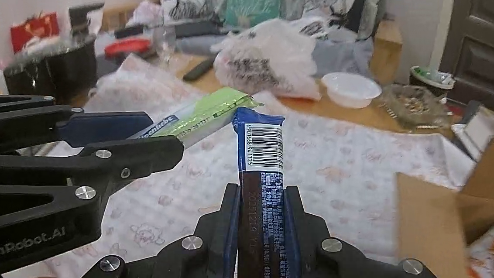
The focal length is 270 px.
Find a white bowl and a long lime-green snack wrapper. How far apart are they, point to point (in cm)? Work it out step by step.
White bowl: at (351, 90), depth ≈ 59.2 cm
Long lime-green snack wrapper: at (191, 124), depth ≈ 14.9 cm
Gap across the image ≈ 26.6 cm
Depth gap = 59.2 - 14.9 = 44.3 cm
Straight-line distance = √(gap across the image² + depth gap²) = √(26.6² + 44.3²) = 51.7 cm
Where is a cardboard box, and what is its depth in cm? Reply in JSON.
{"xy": [438, 227], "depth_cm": 16.7}
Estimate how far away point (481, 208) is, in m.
0.197
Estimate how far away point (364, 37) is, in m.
1.477
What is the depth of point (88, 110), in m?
0.481
